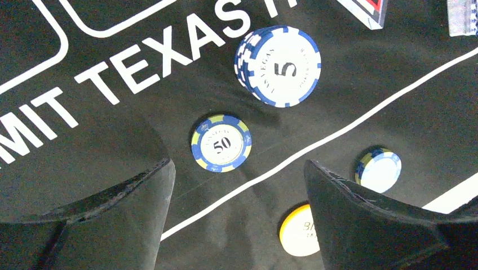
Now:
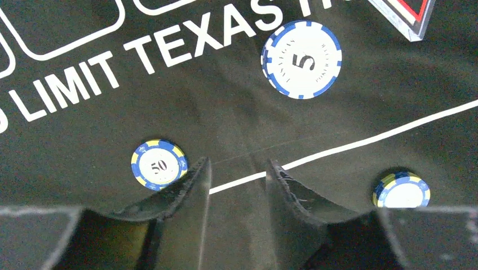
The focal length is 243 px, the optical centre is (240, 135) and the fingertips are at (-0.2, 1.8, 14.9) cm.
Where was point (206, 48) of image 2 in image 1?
[174, 66]
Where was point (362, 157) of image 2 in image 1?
[343, 144]
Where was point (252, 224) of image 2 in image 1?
[251, 231]
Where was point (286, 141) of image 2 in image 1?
[272, 145]
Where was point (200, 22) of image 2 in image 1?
[162, 37]
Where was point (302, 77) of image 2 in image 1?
[286, 85]
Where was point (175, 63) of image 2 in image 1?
[142, 88]
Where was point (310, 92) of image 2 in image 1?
[296, 98]
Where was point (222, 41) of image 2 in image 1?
[191, 55]
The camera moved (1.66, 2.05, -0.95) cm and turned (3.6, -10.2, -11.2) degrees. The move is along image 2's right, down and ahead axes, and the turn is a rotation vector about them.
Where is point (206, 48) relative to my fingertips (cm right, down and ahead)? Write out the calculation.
In image 1: (174, 66)
Lens distortion: small
Without the rotation = (174, 66) rotated by (-3.6, 10.2, 11.2) degrees = (232, 77)
Shift in y = 77 - 48 = 29 px
Pixels from centre = 77 - 135 = -58 px
Depth = (focal length · move down - pixels from centre · move ahead) / shift = (243 · 2.05 - (-58) · (-0.95)) / 29 = (498.15 - 55.1) / 29 = 443.05 / 29 = 15.3 cm
Right of the camera = (x - centre x) · depth / focal length = (206 - 240) · 15.3 / 243 = -2.1 cm
Down from the camera = (y - centre y) · depth / focal length = (48 - 135) · 15.3 / 243 = -5.5 cm
From the fingertips = (right, down, depth) - fingertips = (-2.1, -5.5, 15.3) - (-0.2, 1.8, 14.9) = (-1.9, -7.3, 0.4) cm
Between the fingers? no
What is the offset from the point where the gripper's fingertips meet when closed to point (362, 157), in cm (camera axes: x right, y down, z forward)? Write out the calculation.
In image 1: (343, 144)
Lens distortion: small
Without the rotation = (343, 144) rotated by (-3.6, 10.2, 11.2) degrees = (394, 187)
Shift in x = 394 - 362 = 32 px
Pixels from centre = 394 - 240 = 154 px
Depth = (focal length · move right - pixels from centre · move ahead) / shift = (243 · 1.66 - 154 · (-0.95)) / 32 = (403.38 - (-146.3)) / 32 = 549.68 / 32 = 17.2 cm
Right of the camera = (x - centre x) · depth / focal length = (362 - 240) · 17.2 / 243 = 8.6 cm
Down from the camera = (y - centre y) · depth / focal length = (157 - 135) · 17.2 / 243 = 1.6 cm
From the fingertips = (right, down, depth) - fingertips = (8.6, 1.6, 17.2) - (-0.2, 1.8, 14.9) = (8.8, -0.2, 2.3) cm
Between the fingers? no
